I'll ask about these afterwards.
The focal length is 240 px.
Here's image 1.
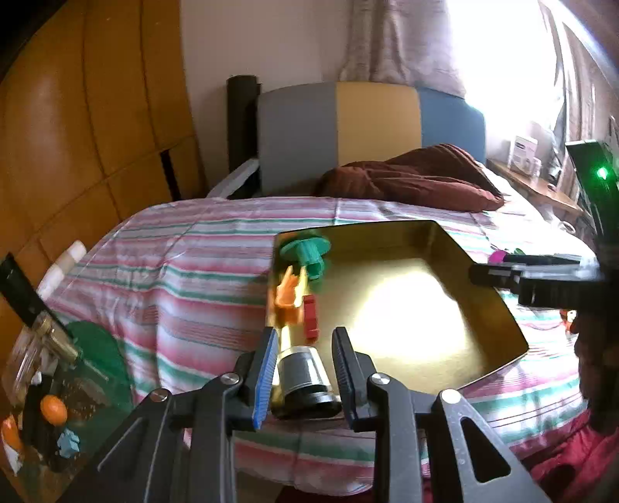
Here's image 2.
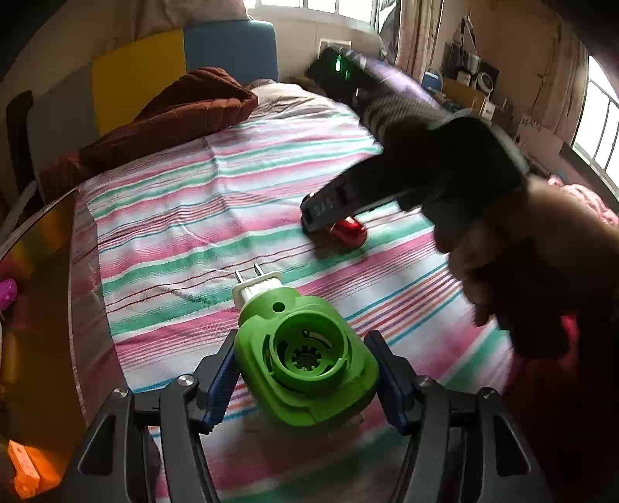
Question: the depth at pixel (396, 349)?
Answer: 5.7 inches

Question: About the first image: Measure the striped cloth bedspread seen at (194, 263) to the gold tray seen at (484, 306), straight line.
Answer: 18.8 inches

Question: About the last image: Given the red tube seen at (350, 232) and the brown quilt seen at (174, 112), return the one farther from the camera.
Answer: the brown quilt

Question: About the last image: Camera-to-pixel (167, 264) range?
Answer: 7.0 inches

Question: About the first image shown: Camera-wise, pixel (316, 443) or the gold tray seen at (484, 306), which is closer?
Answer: pixel (316, 443)

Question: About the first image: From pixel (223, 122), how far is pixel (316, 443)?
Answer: 58.2 inches

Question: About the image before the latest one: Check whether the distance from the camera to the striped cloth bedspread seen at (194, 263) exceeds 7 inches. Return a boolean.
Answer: true

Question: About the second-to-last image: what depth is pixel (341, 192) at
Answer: 21.9 inches

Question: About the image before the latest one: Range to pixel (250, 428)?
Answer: 2.5 inches

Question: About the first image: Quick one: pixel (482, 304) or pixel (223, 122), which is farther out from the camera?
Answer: pixel (223, 122)

